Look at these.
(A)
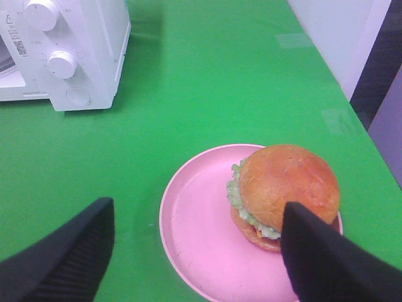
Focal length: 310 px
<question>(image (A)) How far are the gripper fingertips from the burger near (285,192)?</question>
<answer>20.7 cm</answer>
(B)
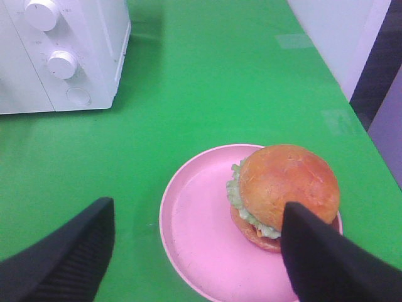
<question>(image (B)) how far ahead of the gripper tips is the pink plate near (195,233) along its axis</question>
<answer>21.2 cm</answer>
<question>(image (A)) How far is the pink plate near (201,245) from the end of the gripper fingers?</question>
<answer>26.6 cm</answer>
